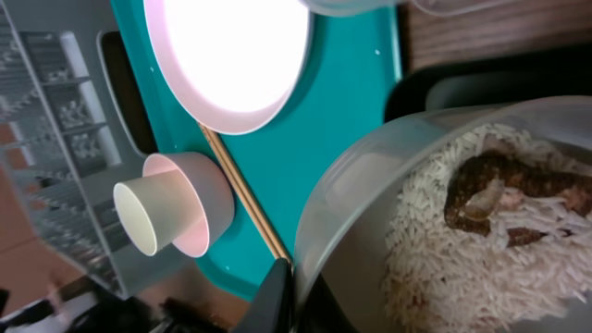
[request] Tell which is farther away: point (558, 167) or point (74, 83).
[reply] Point (74, 83)
[request] Distance of point (249, 145) from the lens? Spell it out.
[reply] Eleven inches
[request] Point (235, 61) or point (92, 110): which one is nearer the camera?
[reply] Point (235, 61)
[request] From where this photo was taken, how far away is point (562, 255)? Spell it out.
[reply] Four inches
[request] Depth reading at point (219, 279)? Spell it out.
[reply] Fifteen inches
[request] How far does point (562, 255) sit from point (235, 61)? Spell it out.
[reply] Ten inches
